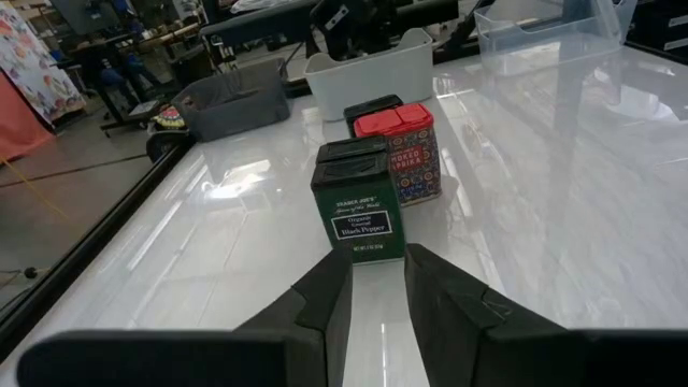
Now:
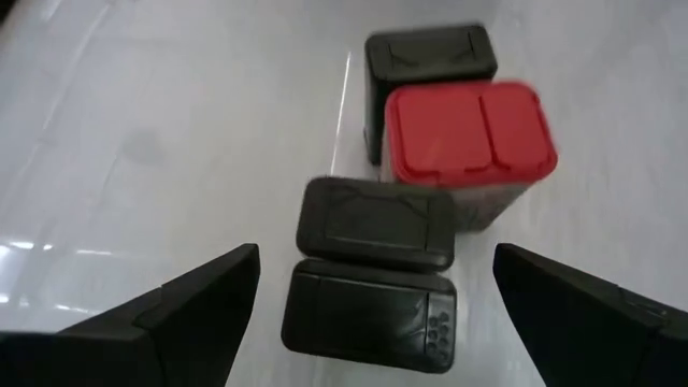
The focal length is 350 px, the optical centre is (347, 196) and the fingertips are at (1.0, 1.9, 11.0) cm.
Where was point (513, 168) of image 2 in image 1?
[412, 121]
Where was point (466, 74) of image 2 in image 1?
[388, 106]
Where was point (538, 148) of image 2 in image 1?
[422, 114]
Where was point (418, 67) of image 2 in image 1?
[367, 109]
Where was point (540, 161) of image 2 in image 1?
[424, 117]
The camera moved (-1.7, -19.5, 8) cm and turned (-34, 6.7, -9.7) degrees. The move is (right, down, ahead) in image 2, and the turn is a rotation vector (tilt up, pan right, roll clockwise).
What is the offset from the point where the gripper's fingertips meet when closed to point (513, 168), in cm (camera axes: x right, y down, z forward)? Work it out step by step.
In image 1: (412, 121)
Lens distortion: small
Without the rotation = (412, 121) rotated by (34, -6.7, 9.7) degrees = (424, -145)
Disparity in y = -145 - 168 = -313 px
Pixels from centre = -145 - 196 = -341 px
Depth = (focal length * move down - pixels from centre * move ahead) / disparity = (350 * (-19.5) - (-341) * 8) / (-313) = (-6825 - (-2728)) / (-313) = -4097 / (-313) = 13.1 cm
Right of the camera = (x - centre x) * depth / focal length = (513 - 347) * 13.1 / 350 = 6.2 cm
Down from the camera = (y - centre y) * depth / focal length = (168 - 196) * 13.1 / 350 = -1.0 cm
Offset = (right, down, depth) - fingertips = (6.2, -1.0, 13.1) - (1.0, 1.9, 11.0) = (5.2, -2.9, 2.1) cm
Is that point where the fingertips would close? no
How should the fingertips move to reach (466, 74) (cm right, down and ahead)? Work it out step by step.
In image 1: (388, 106)
Lens distortion: small
Without the rotation = (388, 106) rotated by (34, -6.7, 9.7) degrees = (399, -183)
Disparity in y = -183 - 74 = -257 px
Pixels from centre = -183 - 196 = -379 px
Depth = (focal length * move down - pixels from centre * move ahead) / disparity = (350 * (-19.5) - (-379) * 8) / (-257) = (-6825 - (-3032)) / (-257) = -3793 / (-257) = 14.8 cm
Right of the camera = (x - centre x) * depth / focal length = (466 - 347) * 14.8 / 350 = 5.0 cm
Down from the camera = (y - centre y) * depth / focal length = (74 - 196) * 14.8 / 350 = -5.2 cm
Offset = (right, down, depth) - fingertips = (5.0, -5.2, 14.8) - (1.0, 1.9, 11.0) = (4.0, -7.1, 3.8) cm
Is that point where the fingertips would close? no
